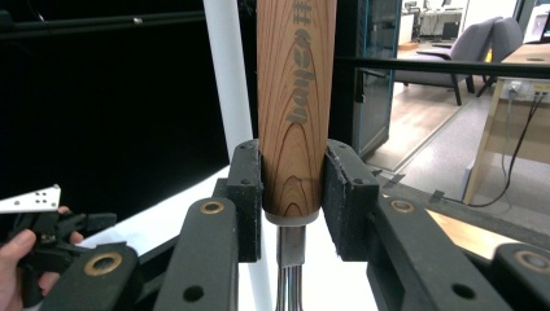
depth from camera for the spot at (x=509, y=123)
Measure in m.
1.28
closer one? the spot at (x=135, y=128) / the spot at (x=461, y=17)
spot at (x=135, y=128)
For my depth test, please say which of the spot at (x=391, y=100) and the spot at (x=81, y=97) is the farther object.
spot at (x=391, y=100)
The spot at (x=109, y=140) closer than the spot at (x=190, y=71)? (Y/N)
Y
Could you work out the distance between the spot at (x=461, y=17) and the spot at (x=135, y=128), in m?
5.16
Length of the straight line joining the spot at (x=109, y=140) and the spot at (x=190, y=71), in m?
0.45
